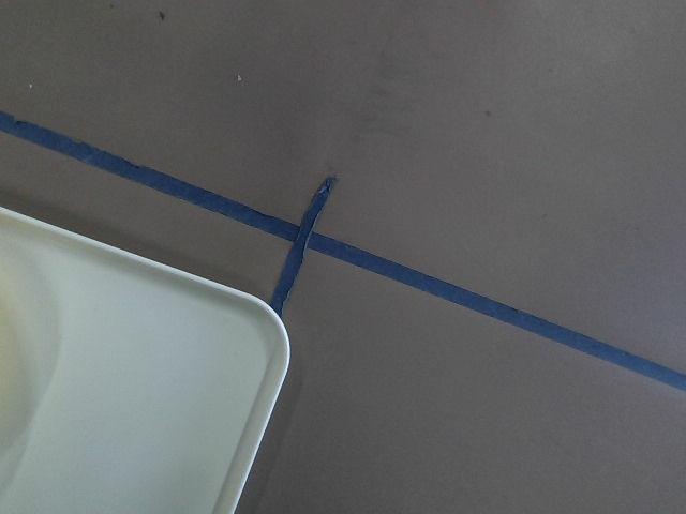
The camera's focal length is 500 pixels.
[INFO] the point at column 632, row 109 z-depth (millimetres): 318
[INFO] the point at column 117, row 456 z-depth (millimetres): 274
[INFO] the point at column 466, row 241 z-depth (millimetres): 304
